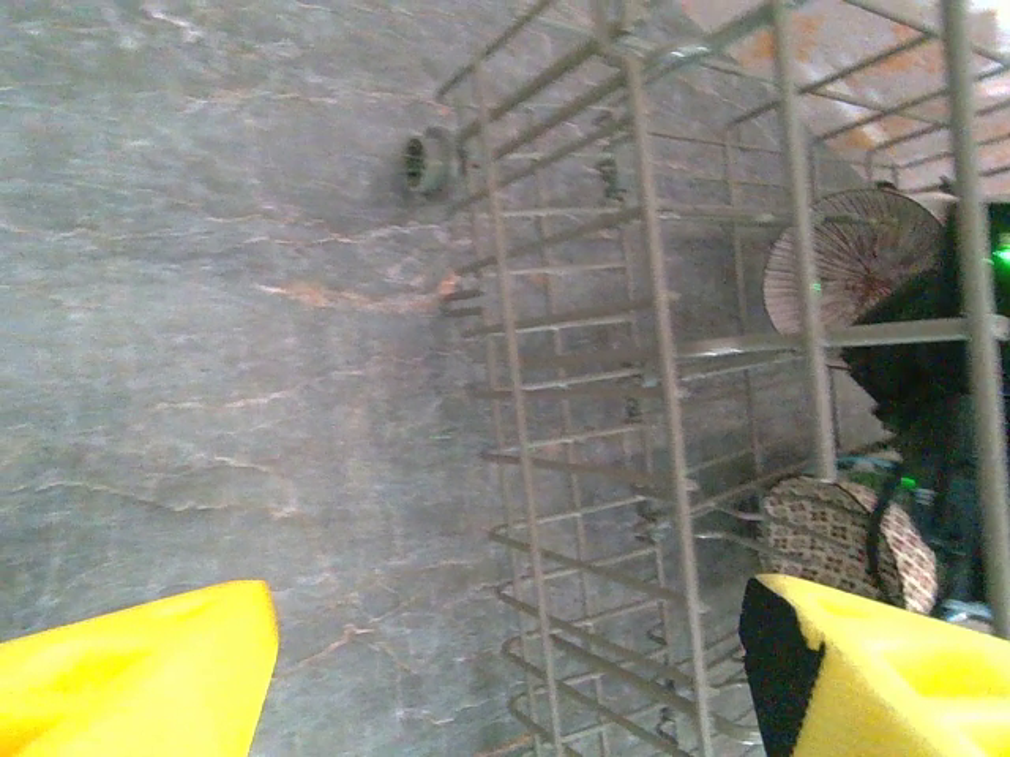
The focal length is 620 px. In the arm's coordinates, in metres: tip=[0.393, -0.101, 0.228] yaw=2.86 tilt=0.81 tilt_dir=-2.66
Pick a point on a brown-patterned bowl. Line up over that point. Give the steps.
Brown-patterned bowl: pixel (821, 535)
Going straight down, the gripper lands at: (212, 494)
Error right in the image ≈ 0.338 m
Error up in the image ≈ -0.044 m
Image right, in the arm's axes = (cos(yaw), sin(yaw)) = (cos(2.86), sin(2.86)) = (-0.961, 0.278)
Image up, in the arm's axes = (-sin(yaw), cos(yaw)) = (-0.278, -0.961)
Move = error right × image right + error up × image up = 0.338 × (-0.961, 0.278) + (-0.044) × (-0.278, -0.961) = (-0.313, 0.136) m
New position = tip + move = (0.393, -0.101) + (-0.313, 0.136) = (0.080, 0.035) m
Distance to move = √((-0.313)² + 0.136²) = 0.341 m
Lined up before the move (within 0.02 m)? 0.341 ≥ 0.02, so no
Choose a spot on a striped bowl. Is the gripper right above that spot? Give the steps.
Striped bowl: pixel (859, 253)
Going straight down, the gripper lands at: (212, 494)
Error right in the image ≈ 0.380 m
Error up in the image ≈ 0.141 m
Image right, in the arm's axes = (cos(yaw), sin(yaw)) = (cos(2.86), sin(2.86)) = (-0.961, 0.278)
Image up, in the arm's axes = (-sin(yaw), cos(yaw)) = (-0.278, -0.961)
Move = error right × image right + error up × image up = 0.380 × (-0.961, 0.278) + 0.141 × (-0.278, -0.961) = (-0.404, -0.030) m
New position = tip + move = (0.393, -0.101) + (-0.404, -0.030) = (-0.011, -0.131) m
Distance to move = √((-0.404)² + (-0.030)²) = 0.405 m
Lined up (within 0.02 m)? 0.405 ≥ 0.02, so no
